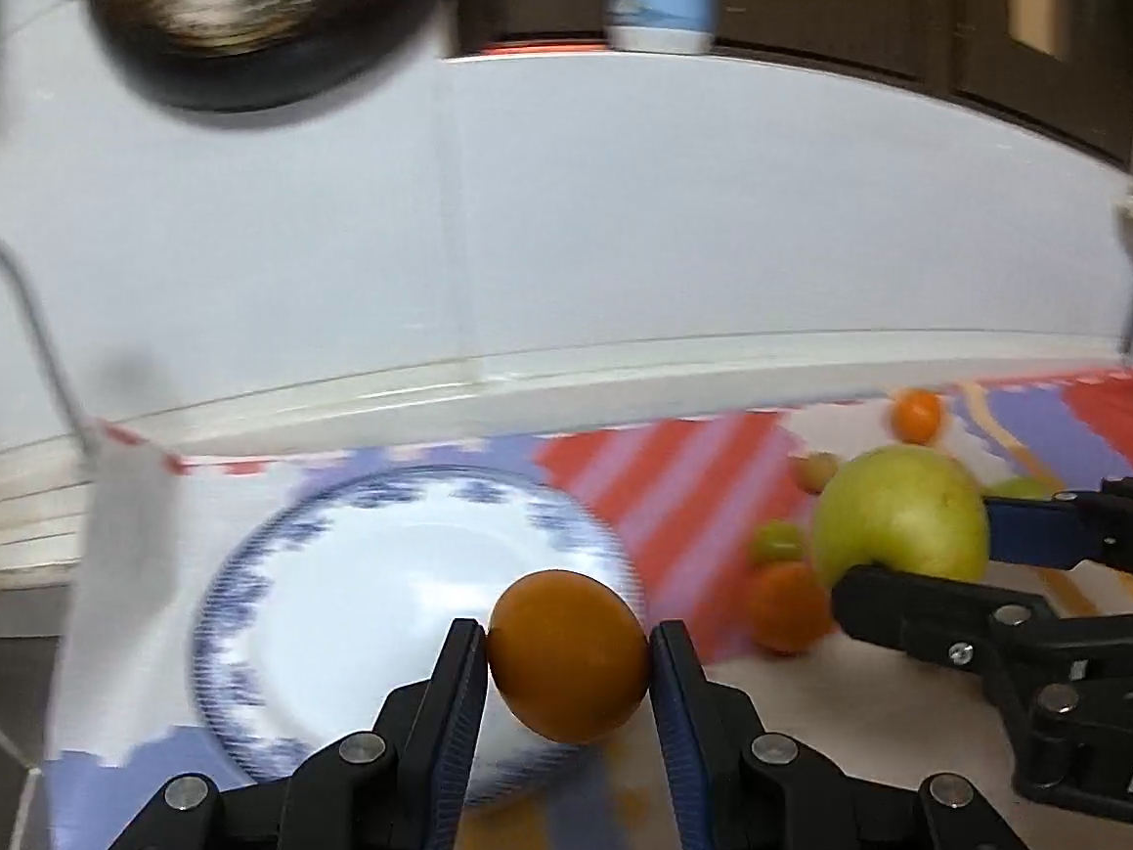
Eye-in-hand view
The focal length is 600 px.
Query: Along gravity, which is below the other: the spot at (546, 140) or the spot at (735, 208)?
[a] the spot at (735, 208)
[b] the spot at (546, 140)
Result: [a]
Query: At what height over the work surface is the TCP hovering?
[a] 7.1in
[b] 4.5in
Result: [b]
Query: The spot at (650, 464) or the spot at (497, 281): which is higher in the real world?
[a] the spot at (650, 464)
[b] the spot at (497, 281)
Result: [b]
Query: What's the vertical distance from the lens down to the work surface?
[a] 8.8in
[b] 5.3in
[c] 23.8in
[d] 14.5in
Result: [a]
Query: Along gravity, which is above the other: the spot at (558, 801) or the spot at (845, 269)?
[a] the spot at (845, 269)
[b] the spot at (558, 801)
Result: [a]
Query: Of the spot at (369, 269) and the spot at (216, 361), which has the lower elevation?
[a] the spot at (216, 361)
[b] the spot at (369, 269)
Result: [a]
